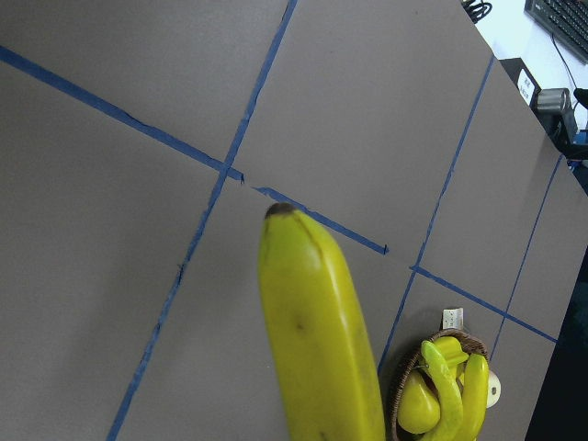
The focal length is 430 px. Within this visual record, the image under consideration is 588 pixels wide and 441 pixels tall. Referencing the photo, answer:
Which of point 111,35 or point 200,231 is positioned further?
point 200,231

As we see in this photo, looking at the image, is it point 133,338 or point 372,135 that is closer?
point 133,338

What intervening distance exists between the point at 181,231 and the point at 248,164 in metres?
0.102

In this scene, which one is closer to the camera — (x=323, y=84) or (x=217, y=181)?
(x=217, y=181)

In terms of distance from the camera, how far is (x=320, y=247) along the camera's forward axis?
0.553 feet

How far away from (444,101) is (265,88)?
34.5cm

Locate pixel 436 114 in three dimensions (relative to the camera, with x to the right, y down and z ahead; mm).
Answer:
(222, -170, 667)

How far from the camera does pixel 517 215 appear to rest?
35.90 inches

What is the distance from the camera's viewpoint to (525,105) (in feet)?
2.794

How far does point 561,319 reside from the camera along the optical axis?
1.215 meters

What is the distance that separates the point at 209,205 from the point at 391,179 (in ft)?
0.971

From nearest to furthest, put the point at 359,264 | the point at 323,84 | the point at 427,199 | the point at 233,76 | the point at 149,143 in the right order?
the point at 149,143 < the point at 233,76 < the point at 323,84 < the point at 359,264 < the point at 427,199

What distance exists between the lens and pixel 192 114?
414 millimetres

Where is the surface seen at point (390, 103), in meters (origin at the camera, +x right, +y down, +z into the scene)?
(0.132, -0.166, 0.592)

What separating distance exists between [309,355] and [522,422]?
1.258m

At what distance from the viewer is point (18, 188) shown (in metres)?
0.334

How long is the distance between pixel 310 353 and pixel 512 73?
929 mm

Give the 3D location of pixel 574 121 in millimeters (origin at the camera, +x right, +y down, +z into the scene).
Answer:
(776, -281, 1178)

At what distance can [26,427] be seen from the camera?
1.201 ft

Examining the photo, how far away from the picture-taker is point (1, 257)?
1.096 ft

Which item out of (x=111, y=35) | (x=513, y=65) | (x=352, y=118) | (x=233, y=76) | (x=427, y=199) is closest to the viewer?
(x=111, y=35)

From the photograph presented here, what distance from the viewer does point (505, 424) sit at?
1078mm

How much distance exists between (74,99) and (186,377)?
29.6 centimetres
